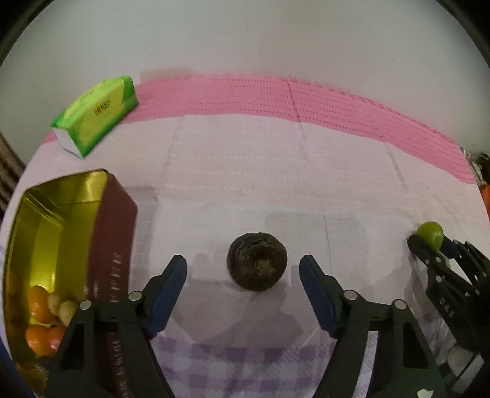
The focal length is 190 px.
- Where along the depth axis is the green tissue box, counting from the camera?
- about 179 millimeters
- Would a 91 millimeters slot accommodate the dark wrinkled fruit widthwise? (yes/no)
- yes
